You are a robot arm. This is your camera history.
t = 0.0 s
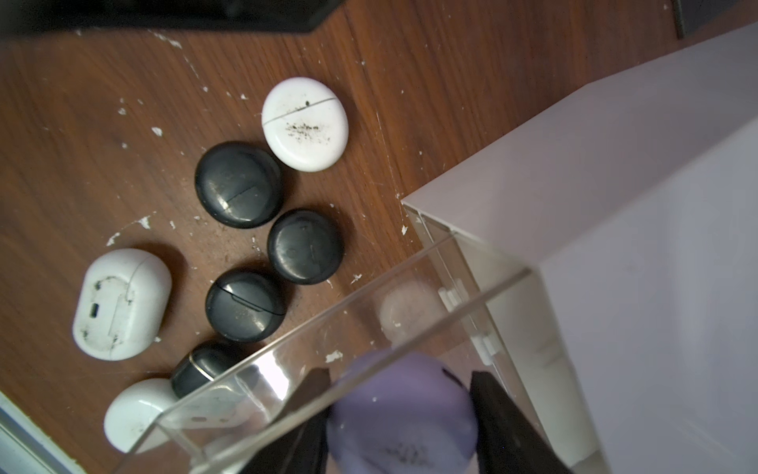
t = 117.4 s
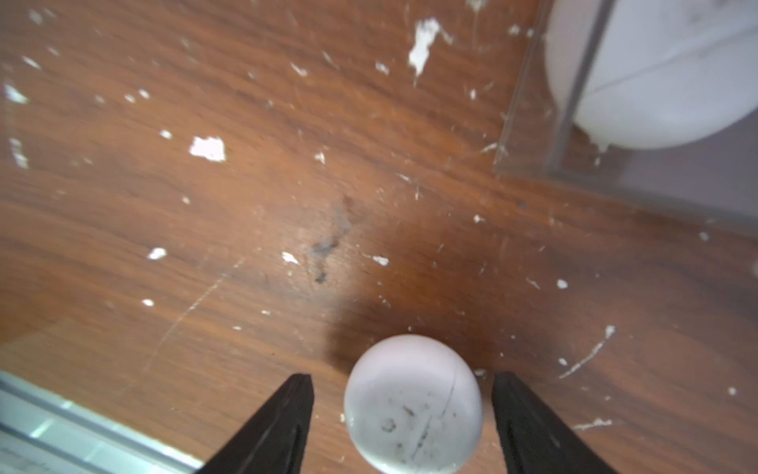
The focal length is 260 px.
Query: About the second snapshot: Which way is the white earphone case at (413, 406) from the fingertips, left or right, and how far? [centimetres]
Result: right 0.6 cm
